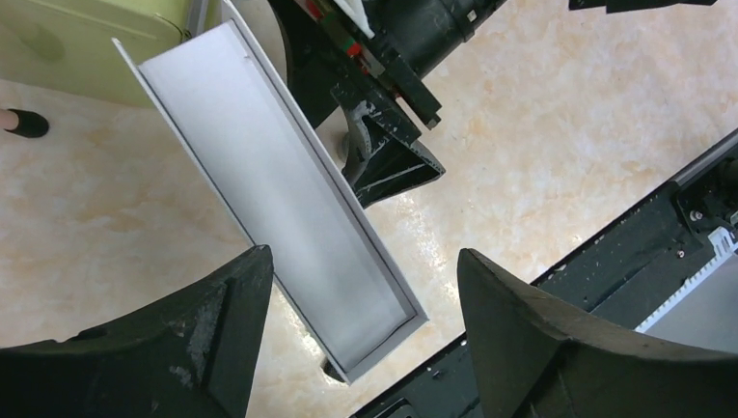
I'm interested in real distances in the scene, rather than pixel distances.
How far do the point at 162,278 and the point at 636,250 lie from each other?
1.695 ft

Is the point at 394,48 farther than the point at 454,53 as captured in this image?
No

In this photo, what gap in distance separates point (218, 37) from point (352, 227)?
0.293 ft

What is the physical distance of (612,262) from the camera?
49.0 centimetres

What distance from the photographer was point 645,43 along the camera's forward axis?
525 mm

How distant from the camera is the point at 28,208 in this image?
313 millimetres

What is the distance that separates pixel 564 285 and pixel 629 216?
12.6 centimetres

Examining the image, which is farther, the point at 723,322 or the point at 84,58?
the point at 723,322

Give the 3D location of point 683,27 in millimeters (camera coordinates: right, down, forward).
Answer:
(414, -239, 548)

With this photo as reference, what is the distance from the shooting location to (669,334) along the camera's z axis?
0.510 meters

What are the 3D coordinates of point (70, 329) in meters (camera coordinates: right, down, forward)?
(-0.233, 0.094, 0.319)

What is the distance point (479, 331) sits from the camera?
0.121 meters

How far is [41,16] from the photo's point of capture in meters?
0.191

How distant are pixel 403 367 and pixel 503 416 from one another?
321 millimetres

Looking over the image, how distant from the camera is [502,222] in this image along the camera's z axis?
44.7 centimetres

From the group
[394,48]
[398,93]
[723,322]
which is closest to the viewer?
[394,48]

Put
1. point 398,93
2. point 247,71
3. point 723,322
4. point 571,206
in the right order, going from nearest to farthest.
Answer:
point 247,71, point 398,93, point 571,206, point 723,322

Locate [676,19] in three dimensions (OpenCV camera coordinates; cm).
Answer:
(40.2, -24.7, 54.4)

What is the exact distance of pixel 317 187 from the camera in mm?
170

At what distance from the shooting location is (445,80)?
1.416 ft

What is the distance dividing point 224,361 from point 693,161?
642mm

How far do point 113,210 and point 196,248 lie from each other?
0.233 ft

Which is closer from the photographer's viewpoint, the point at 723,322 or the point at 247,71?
the point at 247,71
